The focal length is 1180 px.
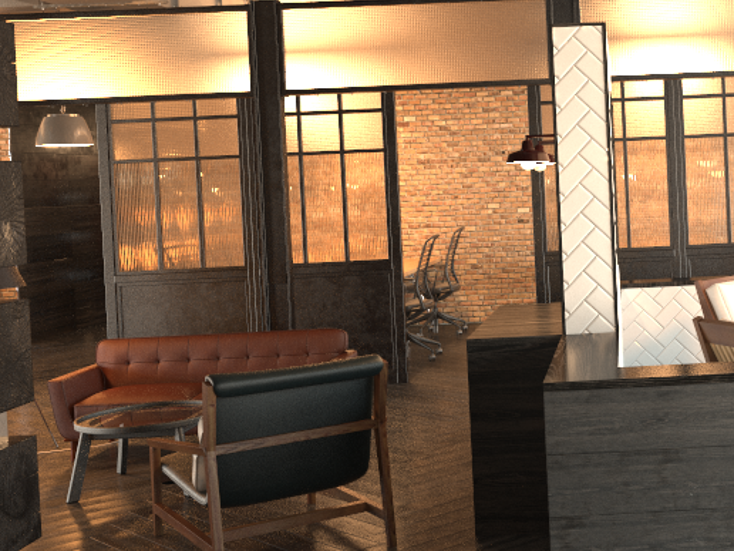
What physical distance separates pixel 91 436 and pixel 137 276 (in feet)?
10.8

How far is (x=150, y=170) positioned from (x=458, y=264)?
4.24 m

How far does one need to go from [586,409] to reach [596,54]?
1711 millimetres

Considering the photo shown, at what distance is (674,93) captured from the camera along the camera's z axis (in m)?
8.62

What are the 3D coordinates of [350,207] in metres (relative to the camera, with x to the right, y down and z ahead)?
(-0.10, -0.52, 9.23)

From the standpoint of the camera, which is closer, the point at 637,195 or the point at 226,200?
the point at 637,195

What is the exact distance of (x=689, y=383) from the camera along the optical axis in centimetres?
366

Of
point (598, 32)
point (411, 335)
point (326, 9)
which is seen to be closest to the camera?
point (598, 32)

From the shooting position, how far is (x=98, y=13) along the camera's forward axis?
8374 mm

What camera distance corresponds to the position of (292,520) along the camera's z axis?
16.8ft

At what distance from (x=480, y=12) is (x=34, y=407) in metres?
4.38

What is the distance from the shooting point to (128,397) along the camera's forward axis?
730cm

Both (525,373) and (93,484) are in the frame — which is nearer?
(525,373)

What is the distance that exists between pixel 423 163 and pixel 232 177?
12.5 ft

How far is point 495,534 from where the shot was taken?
503 cm

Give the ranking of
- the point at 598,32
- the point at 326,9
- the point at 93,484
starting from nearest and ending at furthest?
the point at 598,32 → the point at 93,484 → the point at 326,9

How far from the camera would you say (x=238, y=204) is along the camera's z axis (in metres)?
9.41

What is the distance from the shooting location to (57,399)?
7.37 m

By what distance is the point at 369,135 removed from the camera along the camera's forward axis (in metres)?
9.16

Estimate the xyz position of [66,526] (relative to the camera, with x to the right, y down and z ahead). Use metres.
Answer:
(-1.30, 1.12, 5.96)

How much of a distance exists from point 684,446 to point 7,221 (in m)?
2.07

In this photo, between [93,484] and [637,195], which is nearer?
[93,484]

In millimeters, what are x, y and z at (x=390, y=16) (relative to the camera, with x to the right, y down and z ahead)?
(159, -1722, 7995)
